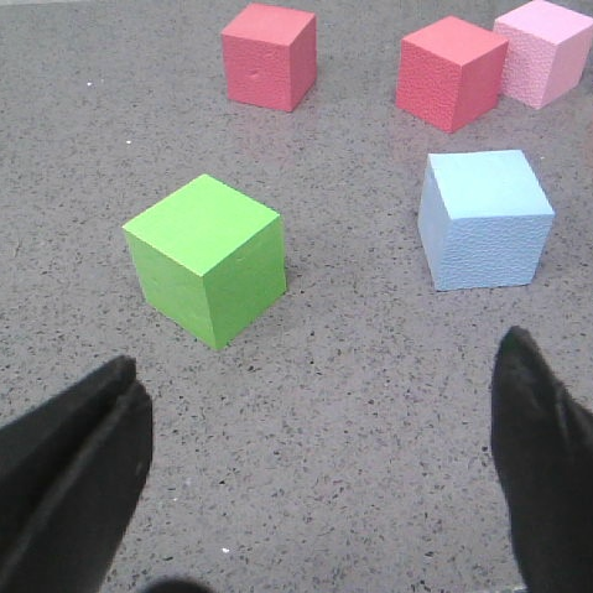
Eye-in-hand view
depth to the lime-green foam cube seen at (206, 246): 31.1 cm
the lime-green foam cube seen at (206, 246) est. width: 8.9 cm
